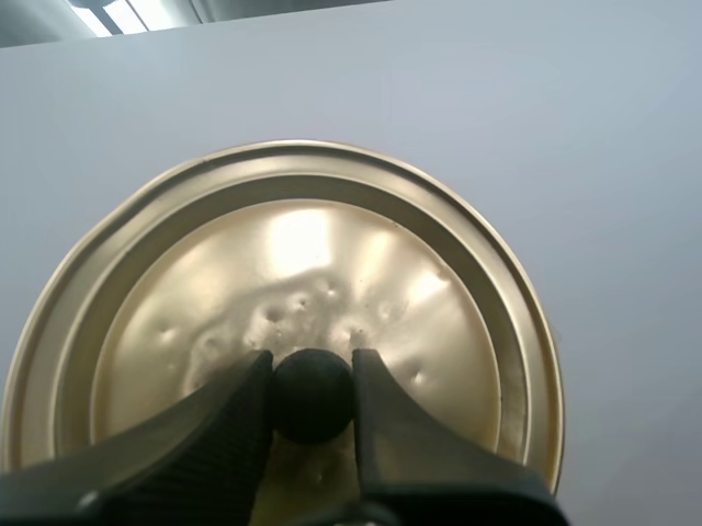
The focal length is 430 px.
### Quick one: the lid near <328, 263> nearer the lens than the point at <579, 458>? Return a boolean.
True

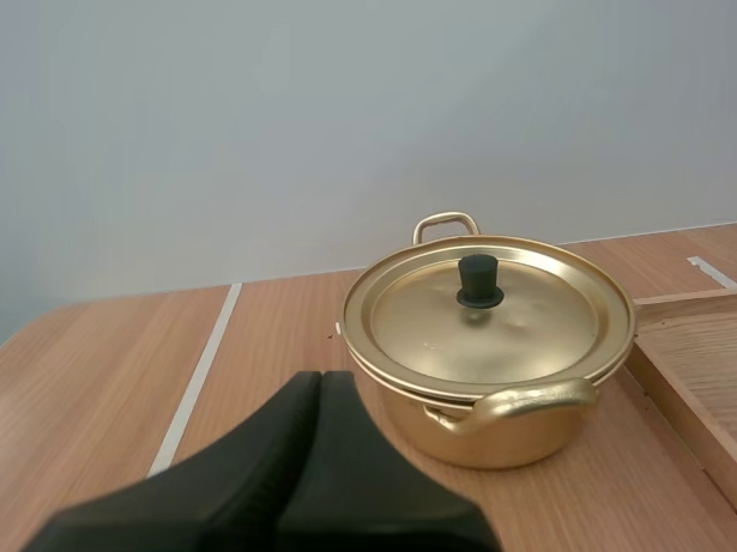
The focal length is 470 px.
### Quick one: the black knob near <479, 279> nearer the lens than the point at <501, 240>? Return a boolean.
True

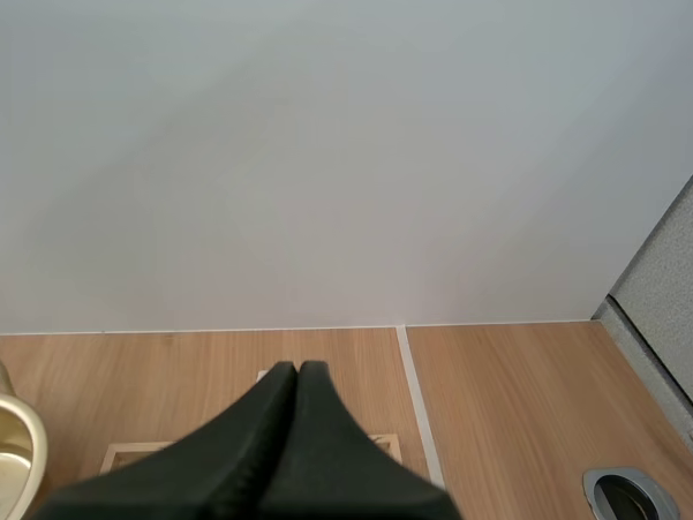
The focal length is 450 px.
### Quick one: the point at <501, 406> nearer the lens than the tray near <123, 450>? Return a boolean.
False

